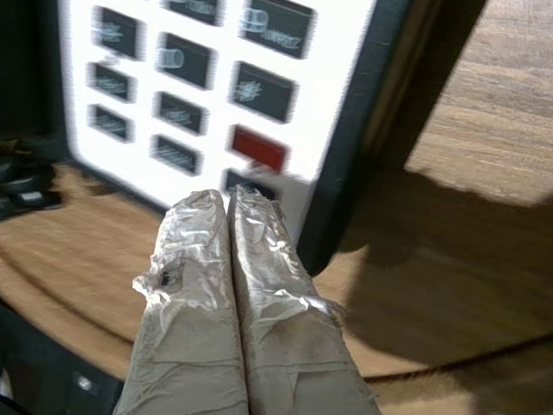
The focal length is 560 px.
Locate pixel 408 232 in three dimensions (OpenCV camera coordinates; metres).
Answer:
(0.035, 0.007, 0.161)

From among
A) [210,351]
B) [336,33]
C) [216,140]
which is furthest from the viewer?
[216,140]

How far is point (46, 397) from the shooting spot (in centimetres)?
50.3

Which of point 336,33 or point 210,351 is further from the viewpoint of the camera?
point 336,33

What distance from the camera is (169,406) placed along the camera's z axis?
0.243 ft

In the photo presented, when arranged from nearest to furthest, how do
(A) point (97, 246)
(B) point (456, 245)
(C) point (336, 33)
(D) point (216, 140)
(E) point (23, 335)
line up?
(C) point (336, 33) → (D) point (216, 140) → (B) point (456, 245) → (A) point (97, 246) → (E) point (23, 335)

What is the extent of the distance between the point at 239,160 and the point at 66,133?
59 mm

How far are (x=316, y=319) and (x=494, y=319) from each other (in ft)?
0.278

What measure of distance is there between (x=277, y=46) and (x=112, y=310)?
15.7cm

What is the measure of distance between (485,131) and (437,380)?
3.00 inches

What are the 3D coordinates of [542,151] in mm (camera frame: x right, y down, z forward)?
(58, -12, 137)

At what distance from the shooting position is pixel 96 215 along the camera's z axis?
0.212 m

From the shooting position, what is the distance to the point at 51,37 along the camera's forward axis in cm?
13.7

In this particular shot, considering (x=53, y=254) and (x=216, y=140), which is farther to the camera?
(x=53, y=254)

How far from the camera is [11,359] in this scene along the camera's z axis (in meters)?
0.515

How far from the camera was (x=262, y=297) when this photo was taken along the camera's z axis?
9.5cm

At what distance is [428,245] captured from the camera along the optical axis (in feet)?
0.525

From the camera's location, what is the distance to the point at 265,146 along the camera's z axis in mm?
124

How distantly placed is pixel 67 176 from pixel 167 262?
0.419ft

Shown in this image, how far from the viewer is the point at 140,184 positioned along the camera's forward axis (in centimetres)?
15.2

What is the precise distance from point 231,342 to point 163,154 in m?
0.068

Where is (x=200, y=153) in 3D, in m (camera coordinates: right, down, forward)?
(-0.018, -0.013, 0.134)

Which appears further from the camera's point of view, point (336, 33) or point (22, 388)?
point (22, 388)
